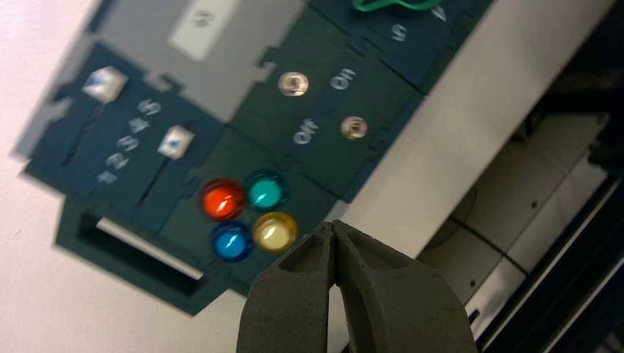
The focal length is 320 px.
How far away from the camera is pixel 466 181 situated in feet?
1.161

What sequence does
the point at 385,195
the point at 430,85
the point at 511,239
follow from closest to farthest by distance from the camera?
1. the point at 430,85
2. the point at 385,195
3. the point at 511,239

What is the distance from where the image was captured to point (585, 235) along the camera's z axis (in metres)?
0.355

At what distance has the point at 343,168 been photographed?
24.7cm

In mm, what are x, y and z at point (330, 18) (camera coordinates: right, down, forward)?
(14, -112, 224)

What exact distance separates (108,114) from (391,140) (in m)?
0.206

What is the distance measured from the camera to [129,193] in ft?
0.770

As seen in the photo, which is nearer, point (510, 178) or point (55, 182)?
point (55, 182)

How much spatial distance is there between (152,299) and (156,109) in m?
0.229

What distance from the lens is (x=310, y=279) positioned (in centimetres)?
8.3

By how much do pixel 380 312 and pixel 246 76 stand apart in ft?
0.639

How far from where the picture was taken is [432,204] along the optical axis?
14.03 inches

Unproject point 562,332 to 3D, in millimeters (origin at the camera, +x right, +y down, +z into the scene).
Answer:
(254, 156, 319)

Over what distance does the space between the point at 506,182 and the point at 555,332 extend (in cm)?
21.8

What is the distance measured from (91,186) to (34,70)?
137mm

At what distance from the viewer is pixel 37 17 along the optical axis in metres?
0.270

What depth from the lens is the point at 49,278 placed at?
0.330 m

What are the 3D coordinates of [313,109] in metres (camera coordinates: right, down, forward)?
(0.002, -0.051, 0.235)

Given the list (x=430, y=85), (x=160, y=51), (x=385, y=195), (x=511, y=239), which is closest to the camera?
(x=160, y=51)

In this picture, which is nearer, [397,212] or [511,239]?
[397,212]

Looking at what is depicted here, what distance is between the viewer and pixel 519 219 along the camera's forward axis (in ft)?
1.506

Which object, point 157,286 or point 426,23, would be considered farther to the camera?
point 157,286

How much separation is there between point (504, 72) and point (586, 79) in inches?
6.47
